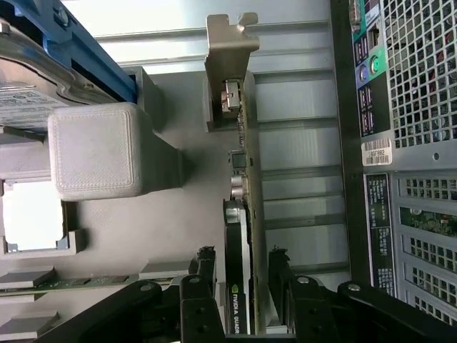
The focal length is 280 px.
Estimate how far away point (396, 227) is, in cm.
20.7
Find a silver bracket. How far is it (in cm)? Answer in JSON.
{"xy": [230, 46], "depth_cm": 10.4}
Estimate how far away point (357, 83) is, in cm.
21.0
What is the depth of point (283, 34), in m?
0.229
